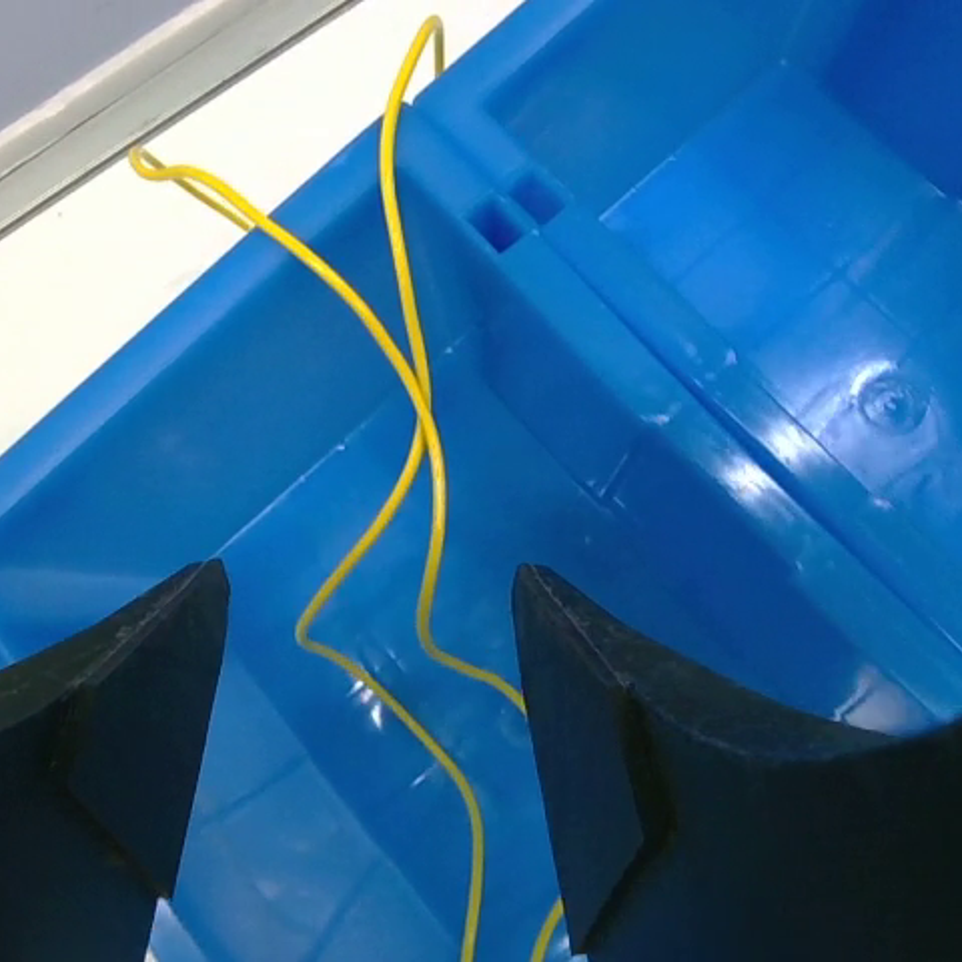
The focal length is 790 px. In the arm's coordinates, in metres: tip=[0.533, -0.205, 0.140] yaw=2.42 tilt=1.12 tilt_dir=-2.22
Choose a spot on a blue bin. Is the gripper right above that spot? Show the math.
Blue bin: at (786, 185)
Going straight down, the gripper lands at: (438, 616)
Gap right in the image ~ 0.122 m
Gap up in the image ~ 0.140 m
Image right, in the arm's axes = (cos(yaw), sin(yaw)) = (cos(2.42), sin(2.42)) = (-0.751, 0.661)
Image up, in the arm's axes = (-sin(yaw), cos(yaw)) = (-0.661, -0.751)
Move = gap right * image right + gap up * image up = 0.122 * (-0.751, 0.661) + 0.140 * (-0.661, -0.751) = (-0.184, -0.024) m
Target = tip + move = (0.533, -0.205) + (-0.184, -0.024) = (0.349, -0.229) m
Distance to move = sqrt((-0.184)**2 + (-0.024)**2) = 0.186 m
Lined up (within 0.02 m)? 0.186 >= 0.02, so no
